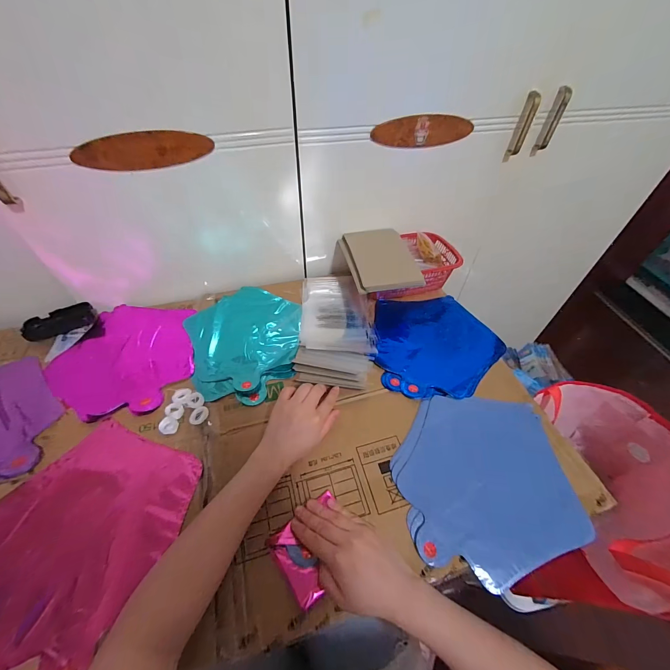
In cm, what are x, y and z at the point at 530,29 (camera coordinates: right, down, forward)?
(40.5, -63.1, 64.3)

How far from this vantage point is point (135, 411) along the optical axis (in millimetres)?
481

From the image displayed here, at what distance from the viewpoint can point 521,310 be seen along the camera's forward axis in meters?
1.34

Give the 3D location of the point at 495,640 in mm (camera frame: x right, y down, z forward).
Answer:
(165, 315, 321)

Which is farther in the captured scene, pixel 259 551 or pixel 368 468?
pixel 368 468

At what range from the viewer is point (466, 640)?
318mm

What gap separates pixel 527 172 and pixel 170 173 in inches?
45.75

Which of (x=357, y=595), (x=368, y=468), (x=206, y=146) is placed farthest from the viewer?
(x=206, y=146)

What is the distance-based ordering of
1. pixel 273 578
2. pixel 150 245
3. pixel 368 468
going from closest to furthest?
pixel 273 578 < pixel 368 468 < pixel 150 245

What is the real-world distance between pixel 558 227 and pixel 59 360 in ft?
4.83

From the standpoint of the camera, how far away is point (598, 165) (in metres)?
0.95

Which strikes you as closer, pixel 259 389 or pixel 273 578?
pixel 273 578

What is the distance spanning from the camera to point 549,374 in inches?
35.38

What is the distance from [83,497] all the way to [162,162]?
488 millimetres

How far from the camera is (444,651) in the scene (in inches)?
12.24

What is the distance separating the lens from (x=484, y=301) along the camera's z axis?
57.20 inches

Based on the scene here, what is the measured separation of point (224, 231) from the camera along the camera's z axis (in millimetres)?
626

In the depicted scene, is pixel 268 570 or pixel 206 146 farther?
pixel 206 146

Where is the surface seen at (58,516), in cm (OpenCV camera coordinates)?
(-33.9, 22.3, 38.3)

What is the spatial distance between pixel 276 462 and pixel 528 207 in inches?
51.16

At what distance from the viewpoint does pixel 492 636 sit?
324mm

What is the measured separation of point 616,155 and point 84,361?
4.652 ft
